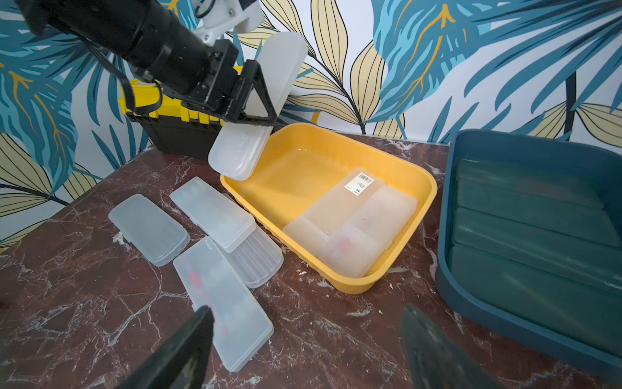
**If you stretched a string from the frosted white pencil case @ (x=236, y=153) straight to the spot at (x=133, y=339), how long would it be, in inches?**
around 11.4 inches

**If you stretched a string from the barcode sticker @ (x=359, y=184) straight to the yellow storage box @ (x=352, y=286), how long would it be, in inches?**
around 8.2 inches

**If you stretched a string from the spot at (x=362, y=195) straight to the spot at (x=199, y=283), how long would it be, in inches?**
around 12.1 inches

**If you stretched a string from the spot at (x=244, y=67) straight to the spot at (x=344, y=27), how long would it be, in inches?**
around 14.8 inches

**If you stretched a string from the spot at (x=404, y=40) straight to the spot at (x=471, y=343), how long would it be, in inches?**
around 20.5 inches

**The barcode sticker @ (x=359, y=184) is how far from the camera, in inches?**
around 16.9 inches

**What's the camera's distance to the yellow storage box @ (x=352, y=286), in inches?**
around 10.5 inches

